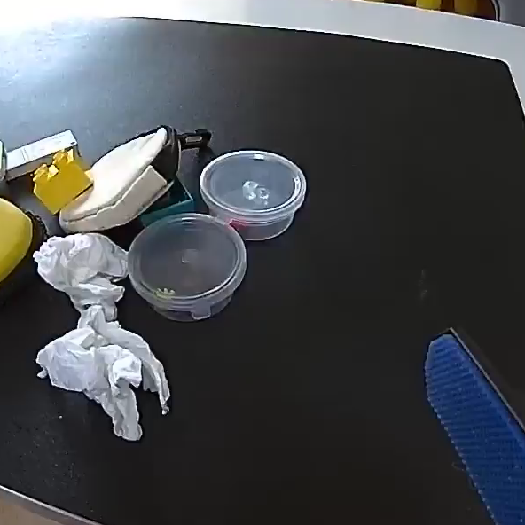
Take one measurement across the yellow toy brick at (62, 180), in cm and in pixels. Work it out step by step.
Real size ≈ 3.4 cm
Opposite edges: (38, 199), (83, 164)
Apparent size = sqrt((83 - 38)^2 + (199 - 164)^2) = 57 px
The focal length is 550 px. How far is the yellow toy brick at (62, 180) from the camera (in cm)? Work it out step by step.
Distance from the camera = focal length * real size / apparent size = 550 * 3.4 / 57 = 32.8 cm
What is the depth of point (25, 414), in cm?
23.8
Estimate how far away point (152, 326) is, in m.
0.274
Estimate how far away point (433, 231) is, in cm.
30.8
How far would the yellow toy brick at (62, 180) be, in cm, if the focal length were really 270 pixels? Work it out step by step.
Distance from the camera = focal length * real size / apparent size = 270 * 3.4 / 57 = 16.1 cm
